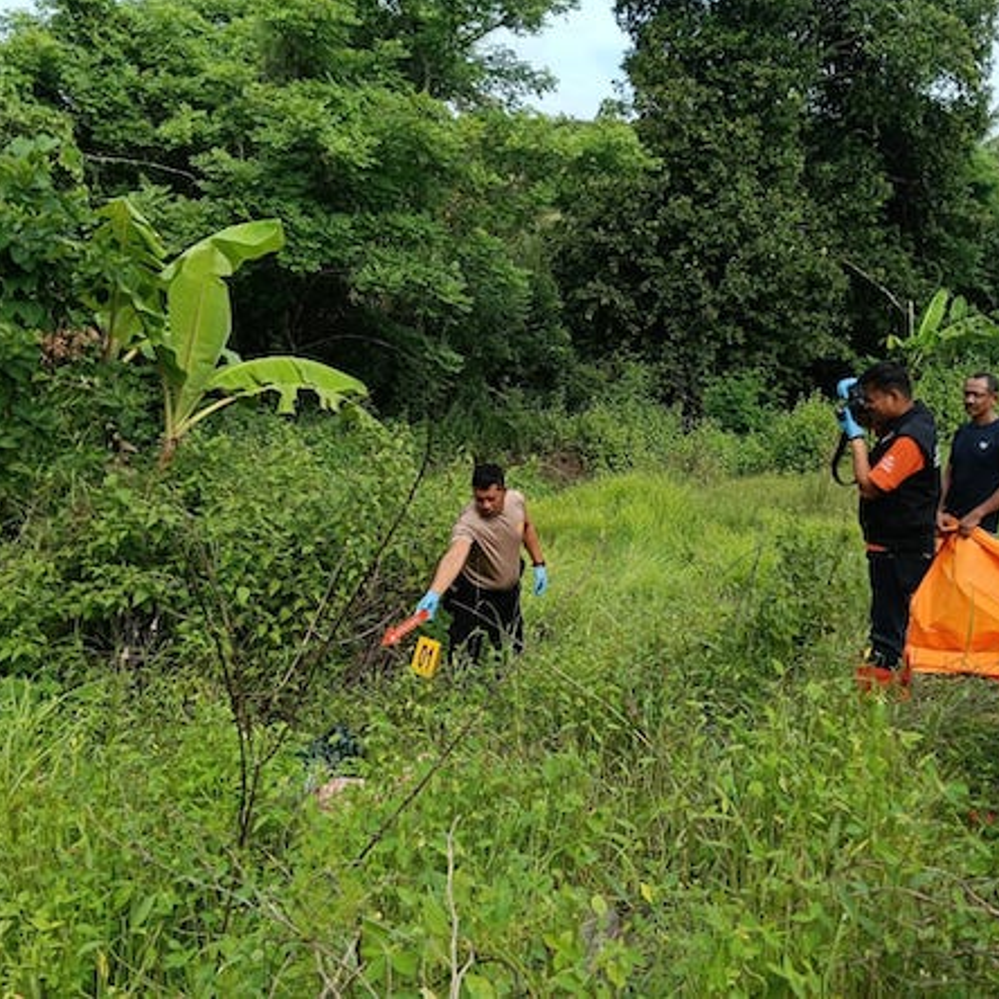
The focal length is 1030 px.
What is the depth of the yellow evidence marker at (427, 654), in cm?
394.7
